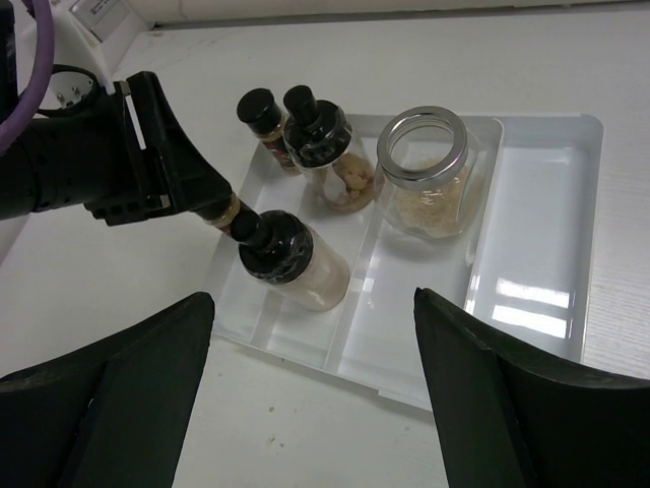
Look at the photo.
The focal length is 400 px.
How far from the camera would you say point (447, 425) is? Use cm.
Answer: I'd say 11.0 cm.
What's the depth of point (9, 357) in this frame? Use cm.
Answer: 53.5 cm.
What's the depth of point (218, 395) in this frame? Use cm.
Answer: Maybe 40.6 cm.
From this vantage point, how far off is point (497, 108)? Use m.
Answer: I'd estimate 0.416 m.
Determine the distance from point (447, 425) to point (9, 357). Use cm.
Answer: About 63.5 cm.
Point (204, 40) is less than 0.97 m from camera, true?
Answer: Yes
